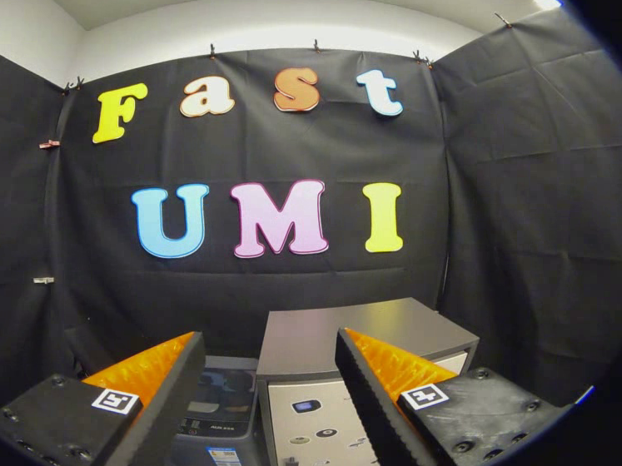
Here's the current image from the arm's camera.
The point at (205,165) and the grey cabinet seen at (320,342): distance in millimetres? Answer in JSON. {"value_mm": 852}
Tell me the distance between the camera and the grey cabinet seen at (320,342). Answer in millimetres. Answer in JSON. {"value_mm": 477}
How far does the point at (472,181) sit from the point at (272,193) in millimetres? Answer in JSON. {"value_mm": 824}
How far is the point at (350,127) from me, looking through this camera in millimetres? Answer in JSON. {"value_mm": 1057}
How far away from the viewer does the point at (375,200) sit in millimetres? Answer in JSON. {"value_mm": 1058}
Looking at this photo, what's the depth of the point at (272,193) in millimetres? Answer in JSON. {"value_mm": 1016}
